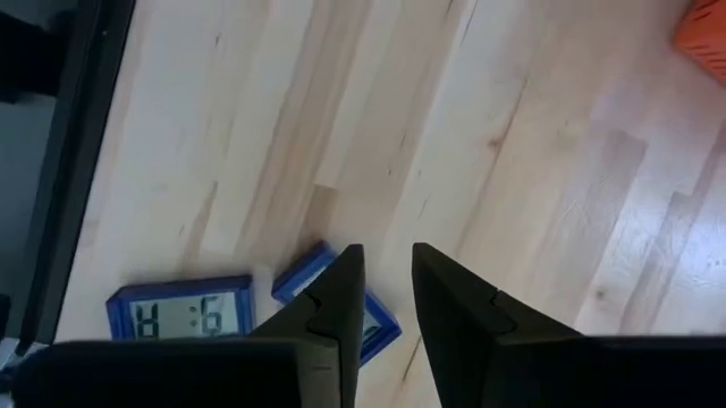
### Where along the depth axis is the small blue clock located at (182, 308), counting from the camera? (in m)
~0.174 m.

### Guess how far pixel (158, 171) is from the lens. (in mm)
~175 mm.

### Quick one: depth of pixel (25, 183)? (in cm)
~16.5 cm.

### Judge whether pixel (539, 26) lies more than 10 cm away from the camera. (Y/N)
Y.

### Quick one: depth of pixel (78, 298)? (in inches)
~7.1 in.

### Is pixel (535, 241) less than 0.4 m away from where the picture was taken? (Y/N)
Y.

